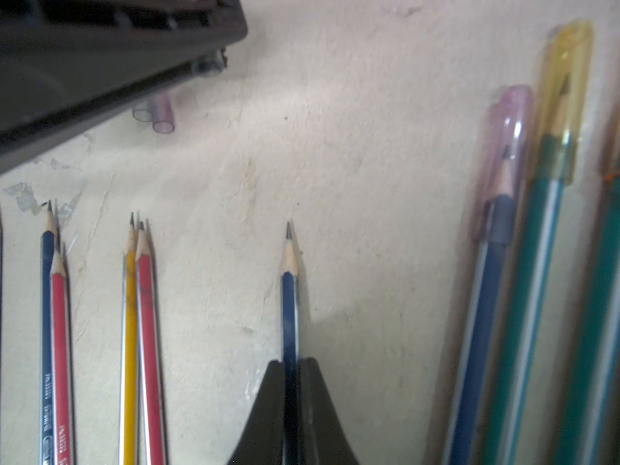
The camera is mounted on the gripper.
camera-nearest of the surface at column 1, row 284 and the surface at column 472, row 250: the surface at column 472, row 250
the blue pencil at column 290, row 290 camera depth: 0.101 m
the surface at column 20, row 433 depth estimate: 0.133 m
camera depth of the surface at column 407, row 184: 0.098 m
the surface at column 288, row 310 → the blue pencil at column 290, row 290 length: 0.007 m
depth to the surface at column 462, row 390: 0.084 m
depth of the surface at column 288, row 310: 0.100 m
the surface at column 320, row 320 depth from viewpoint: 0.100 m
